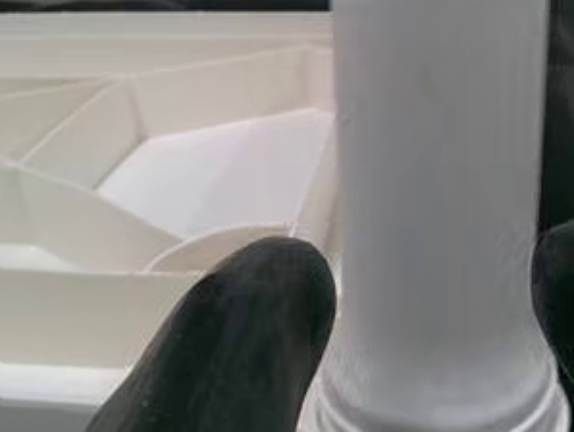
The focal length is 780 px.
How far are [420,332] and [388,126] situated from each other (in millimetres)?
35

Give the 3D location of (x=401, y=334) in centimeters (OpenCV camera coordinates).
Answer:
(1.9, 2.0, 12.9)

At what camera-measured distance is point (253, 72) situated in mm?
358

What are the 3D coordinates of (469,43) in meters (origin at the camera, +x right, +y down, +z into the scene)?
(0.026, -0.025, 0.109)

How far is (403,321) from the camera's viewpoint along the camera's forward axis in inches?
5.05

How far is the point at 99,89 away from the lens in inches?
13.80

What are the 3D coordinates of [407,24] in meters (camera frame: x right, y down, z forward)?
(0.017, -0.027, 0.109)

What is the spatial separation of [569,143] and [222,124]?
153 millimetres

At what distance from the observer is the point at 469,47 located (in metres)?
0.109

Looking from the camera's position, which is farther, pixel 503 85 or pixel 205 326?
pixel 503 85

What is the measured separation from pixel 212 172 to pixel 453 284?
0.666ft

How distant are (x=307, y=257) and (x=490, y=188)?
36 millimetres

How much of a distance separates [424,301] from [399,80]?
3.7 centimetres

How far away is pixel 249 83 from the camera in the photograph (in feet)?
1.173

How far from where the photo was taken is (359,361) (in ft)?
0.447

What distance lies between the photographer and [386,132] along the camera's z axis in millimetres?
117

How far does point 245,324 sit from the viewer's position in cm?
7.6

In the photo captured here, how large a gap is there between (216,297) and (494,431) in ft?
0.238

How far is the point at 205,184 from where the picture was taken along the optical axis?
1.009ft
